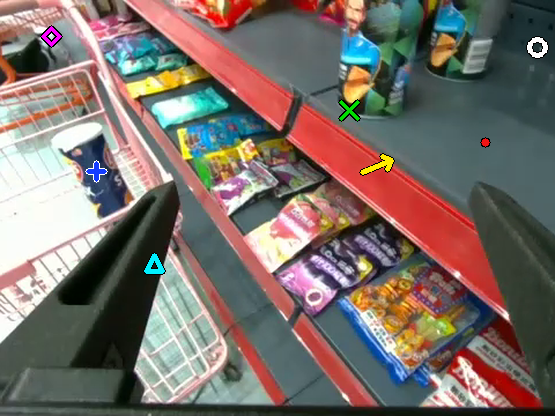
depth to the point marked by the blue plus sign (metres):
0.570
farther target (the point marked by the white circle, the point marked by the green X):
point marked by the white circle
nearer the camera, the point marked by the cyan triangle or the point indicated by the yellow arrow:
point marked by the cyan triangle
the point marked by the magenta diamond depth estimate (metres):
2.424
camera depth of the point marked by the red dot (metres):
0.323
